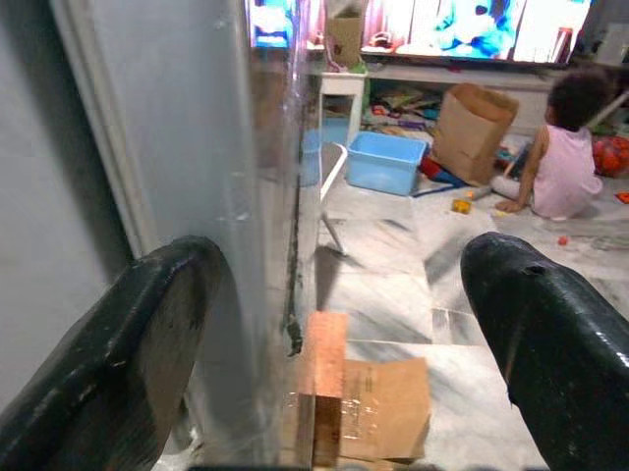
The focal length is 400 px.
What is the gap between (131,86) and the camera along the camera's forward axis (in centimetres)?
8.6

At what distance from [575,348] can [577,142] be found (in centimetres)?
157.5

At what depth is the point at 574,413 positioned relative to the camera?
0.063 meters

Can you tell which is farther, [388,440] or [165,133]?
[388,440]

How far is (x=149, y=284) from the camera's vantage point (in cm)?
7.0

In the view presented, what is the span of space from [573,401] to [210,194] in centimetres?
7.9

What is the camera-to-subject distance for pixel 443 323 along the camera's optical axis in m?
1.072

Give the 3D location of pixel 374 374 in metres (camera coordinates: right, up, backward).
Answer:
(0.137, -0.333, -0.953)

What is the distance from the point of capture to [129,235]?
101mm

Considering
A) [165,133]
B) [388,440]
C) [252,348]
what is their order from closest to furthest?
[165,133], [252,348], [388,440]

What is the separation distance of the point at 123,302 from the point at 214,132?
0.126 feet

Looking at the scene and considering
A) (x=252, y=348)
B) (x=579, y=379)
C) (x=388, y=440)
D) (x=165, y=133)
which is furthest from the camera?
(x=388, y=440)

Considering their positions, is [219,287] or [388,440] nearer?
[219,287]

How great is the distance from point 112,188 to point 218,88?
0.129 feet

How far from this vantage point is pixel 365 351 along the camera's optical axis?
1.001 m

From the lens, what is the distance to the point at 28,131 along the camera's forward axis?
0.091 meters

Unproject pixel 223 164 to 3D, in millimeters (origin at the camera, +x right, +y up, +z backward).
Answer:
(-21, 15, -88)

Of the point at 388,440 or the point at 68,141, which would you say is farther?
the point at 388,440

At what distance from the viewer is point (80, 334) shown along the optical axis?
0.204 feet

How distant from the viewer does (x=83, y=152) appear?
9.9cm

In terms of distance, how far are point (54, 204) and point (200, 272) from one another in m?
0.047

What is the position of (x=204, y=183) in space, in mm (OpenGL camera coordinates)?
(-25, 11, -90)

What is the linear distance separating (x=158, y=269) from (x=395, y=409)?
0.919 meters
